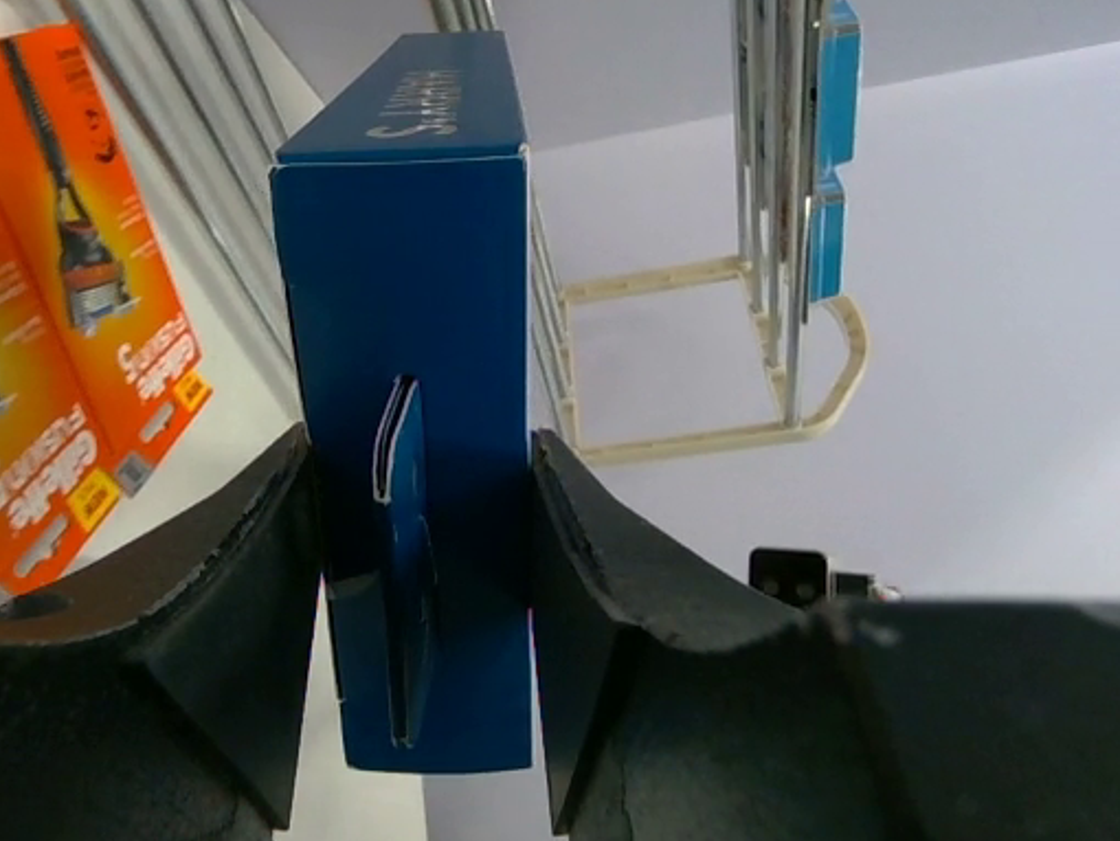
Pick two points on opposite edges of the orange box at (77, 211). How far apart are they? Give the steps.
Real span ≈ 19.5 cm
Edges: (3, 39), (175, 441)
Span in the image = √((175 - 3)² + (441 - 39)²) = 437 px
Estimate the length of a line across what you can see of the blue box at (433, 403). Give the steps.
Real span ≈ 3.1 cm
Edges: (306, 410), (525, 399)
Span in the image = √((525 - 306)² + (410 - 399)²) = 219 px
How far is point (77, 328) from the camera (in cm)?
36.6
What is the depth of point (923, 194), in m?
0.851
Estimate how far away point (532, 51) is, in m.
0.773
